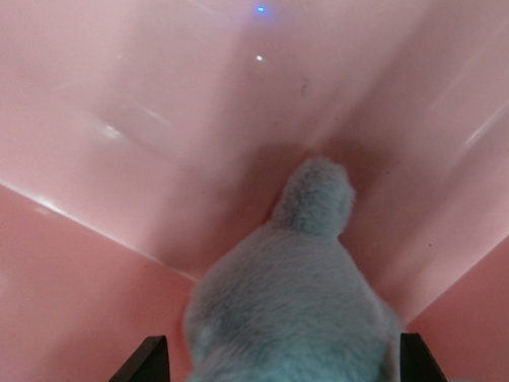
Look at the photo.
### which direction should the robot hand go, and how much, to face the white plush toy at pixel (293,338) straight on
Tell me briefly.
0.5 centimetres right and 1.8 centimetres up, then it's aligned.

